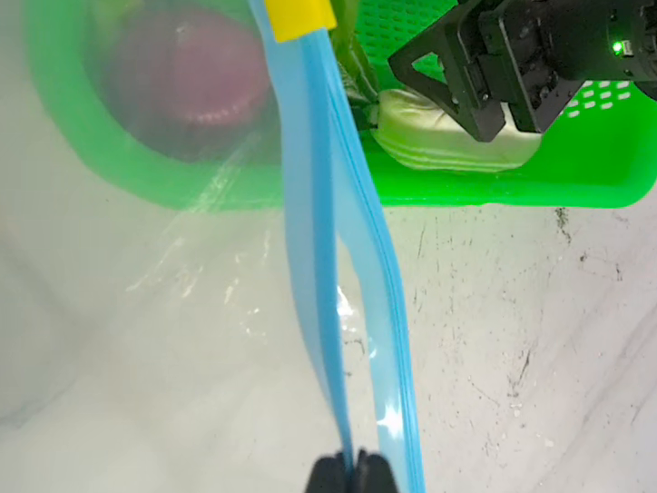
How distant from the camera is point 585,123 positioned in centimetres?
39.1

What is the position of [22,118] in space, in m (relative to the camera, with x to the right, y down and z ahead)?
(-0.144, -0.058, 0.290)

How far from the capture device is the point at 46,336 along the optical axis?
0.293 metres

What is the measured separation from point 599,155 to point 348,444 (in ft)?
1.068

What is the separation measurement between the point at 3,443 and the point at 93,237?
88 millimetres

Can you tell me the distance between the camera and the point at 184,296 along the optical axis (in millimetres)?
325

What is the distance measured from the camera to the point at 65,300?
29.7 cm

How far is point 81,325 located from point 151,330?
33mm

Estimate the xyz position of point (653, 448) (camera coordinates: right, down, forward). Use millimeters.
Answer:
(258, 145, 504)

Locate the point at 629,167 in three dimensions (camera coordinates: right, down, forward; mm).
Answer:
(191, -48, 379)

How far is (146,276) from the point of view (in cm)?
31.6

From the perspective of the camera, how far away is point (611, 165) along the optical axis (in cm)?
38.0

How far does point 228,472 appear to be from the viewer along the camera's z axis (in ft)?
1.090

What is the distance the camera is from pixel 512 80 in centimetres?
27.9

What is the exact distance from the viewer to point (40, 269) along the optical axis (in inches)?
11.51
